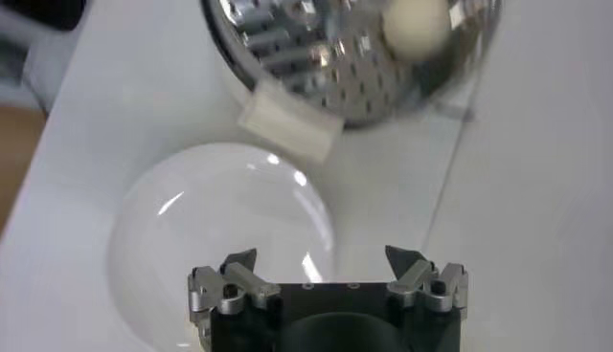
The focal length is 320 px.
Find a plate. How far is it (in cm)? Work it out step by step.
Position in the image: (192, 230)
Opposite edges: (111, 286), (311, 185)
Size in the image = √((311 - 111)² + (286 - 185)²) = 224 px
Real size ≈ 30.2 cm
Depth = focal length × real size / size in the image = 320 × 30.2 / 224 = 43.1 cm
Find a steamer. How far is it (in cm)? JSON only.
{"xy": [306, 56], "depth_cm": 33.6}
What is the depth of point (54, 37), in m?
0.794
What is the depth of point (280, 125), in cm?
28.3
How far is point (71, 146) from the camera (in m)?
0.407
